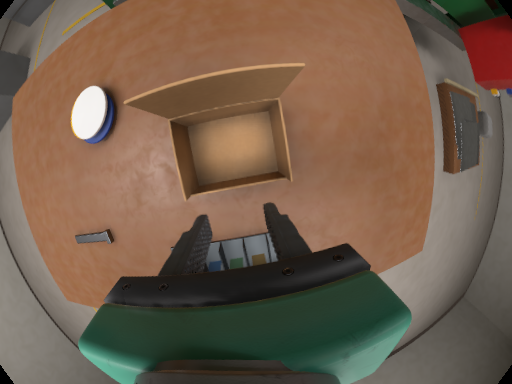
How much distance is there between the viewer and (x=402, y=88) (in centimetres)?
34.4

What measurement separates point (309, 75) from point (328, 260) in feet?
1.277

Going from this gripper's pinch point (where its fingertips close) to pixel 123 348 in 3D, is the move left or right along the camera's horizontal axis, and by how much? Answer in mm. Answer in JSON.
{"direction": "left", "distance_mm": 21}

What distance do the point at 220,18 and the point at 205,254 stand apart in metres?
0.457

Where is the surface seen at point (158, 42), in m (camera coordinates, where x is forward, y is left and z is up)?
(0.280, 0.218, 0.334)

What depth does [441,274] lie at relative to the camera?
1869 millimetres

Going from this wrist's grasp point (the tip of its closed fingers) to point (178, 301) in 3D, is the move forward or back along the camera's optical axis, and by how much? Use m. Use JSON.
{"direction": "back", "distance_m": 0.128}

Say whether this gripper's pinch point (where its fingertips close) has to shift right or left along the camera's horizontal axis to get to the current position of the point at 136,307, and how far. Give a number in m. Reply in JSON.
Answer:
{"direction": "left", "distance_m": 0.026}

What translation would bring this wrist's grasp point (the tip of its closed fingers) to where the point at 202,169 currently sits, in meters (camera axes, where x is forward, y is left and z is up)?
(0.174, 0.087, 0.072)

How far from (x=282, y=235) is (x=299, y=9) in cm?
50.0

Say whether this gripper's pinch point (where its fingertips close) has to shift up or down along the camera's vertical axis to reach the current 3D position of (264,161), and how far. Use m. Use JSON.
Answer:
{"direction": "up", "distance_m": 0.088}

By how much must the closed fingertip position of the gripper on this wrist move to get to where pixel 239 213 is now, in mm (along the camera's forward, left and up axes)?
(207, 16, -18)

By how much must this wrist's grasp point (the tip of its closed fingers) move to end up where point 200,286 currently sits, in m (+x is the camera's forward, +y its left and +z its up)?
(-0.120, 0.002, -0.008)

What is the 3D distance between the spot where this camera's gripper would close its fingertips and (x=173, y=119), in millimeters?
180

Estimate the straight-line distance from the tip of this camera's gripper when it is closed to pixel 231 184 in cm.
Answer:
14.4

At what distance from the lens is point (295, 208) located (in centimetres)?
39.7

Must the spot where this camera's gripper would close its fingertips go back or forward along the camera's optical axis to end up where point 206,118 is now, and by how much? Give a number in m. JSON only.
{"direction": "forward", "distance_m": 0.117}

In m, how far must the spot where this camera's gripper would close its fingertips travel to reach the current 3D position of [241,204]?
0.203

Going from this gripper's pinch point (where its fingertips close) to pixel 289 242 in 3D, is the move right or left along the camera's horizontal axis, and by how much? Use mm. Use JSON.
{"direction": "right", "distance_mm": 38}

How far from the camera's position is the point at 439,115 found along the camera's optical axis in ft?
3.905
